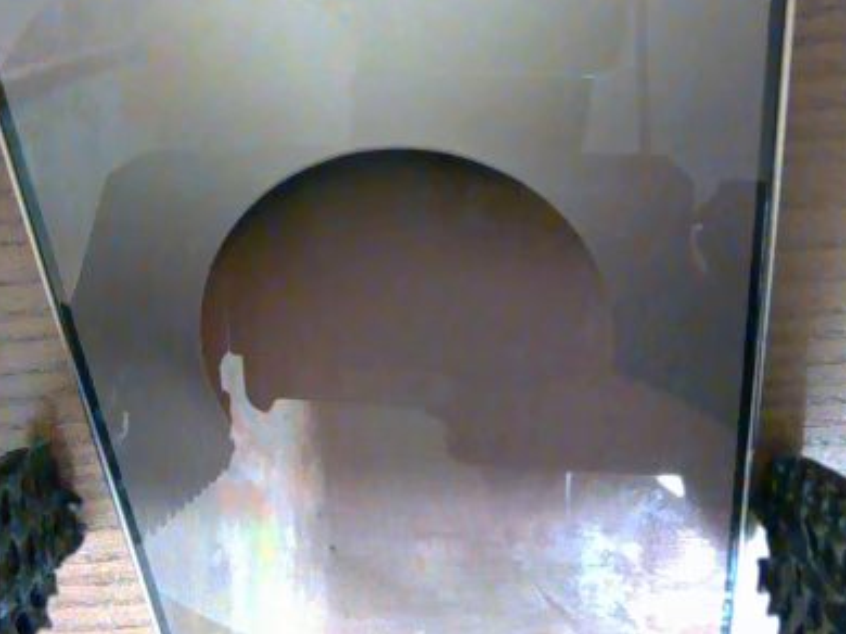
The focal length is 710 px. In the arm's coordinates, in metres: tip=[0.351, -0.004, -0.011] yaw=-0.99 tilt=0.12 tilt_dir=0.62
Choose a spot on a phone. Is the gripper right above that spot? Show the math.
Phone: pixel (385, 83)
Where the gripper would land: (423, 495)
Gap right in the picture ≈ -0.004 m
Gap up in the picture ≈ 0.055 m
Picture right, in the arm's axes = (cos(yaw), sin(yaw)) = (cos(-0.99), sin(-0.99)) = (0.549, -0.836)
Picture up, in the arm's axes = (-sin(yaw), cos(yaw)) = (0.836, 0.549)
Move = gap right * picture right + gap up * picture up = -0.004 * (0.549, -0.836) + 0.055 * (0.836, 0.549) = (0.044, 0.034) m
New position = tip + move = (0.351, -0.004) + (0.044, 0.034) = (0.395, 0.030) m
Length of the move = sqrt(0.044^2 + 0.034^2) = 0.056 m
Lined up (within 0.02 m)? 0.056 >= 0.02, so no
